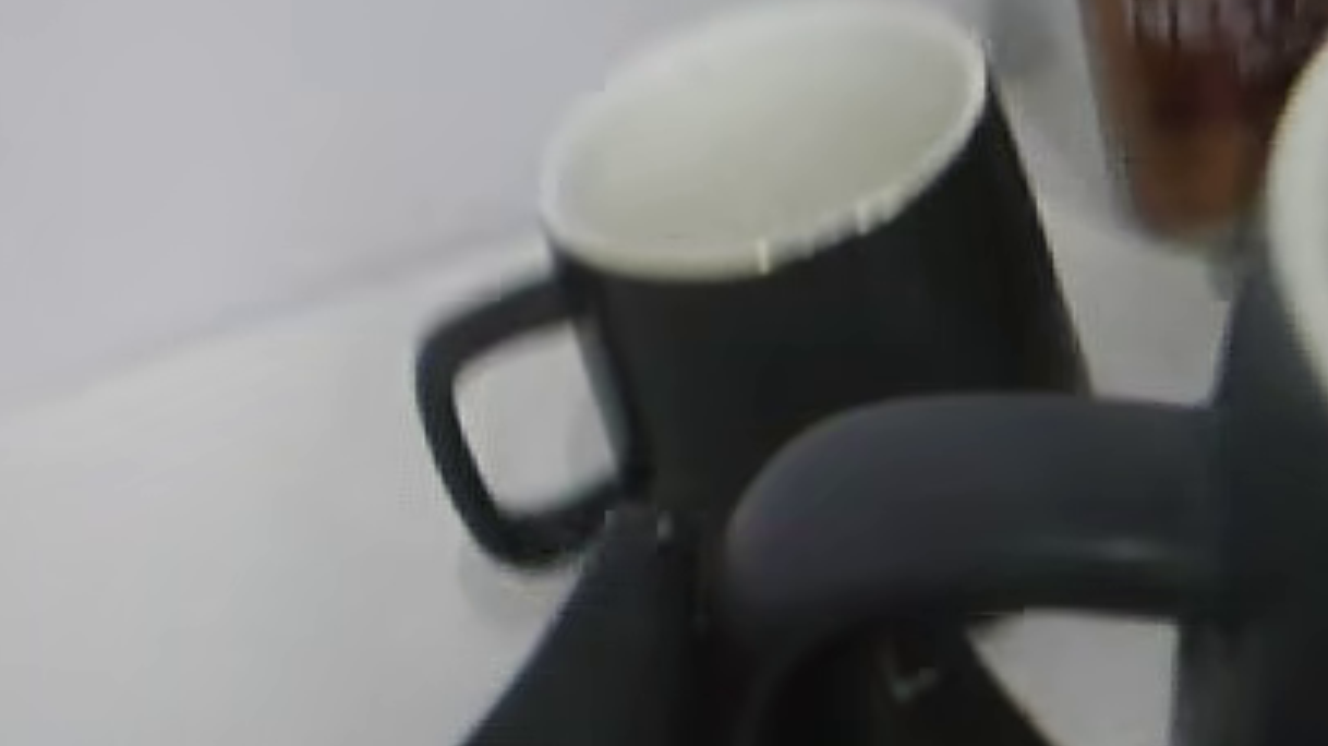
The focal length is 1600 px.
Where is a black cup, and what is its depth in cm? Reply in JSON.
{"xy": [786, 119], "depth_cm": 30.8}
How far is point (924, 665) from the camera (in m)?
0.091
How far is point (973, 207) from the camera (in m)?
0.255
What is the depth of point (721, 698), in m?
0.094
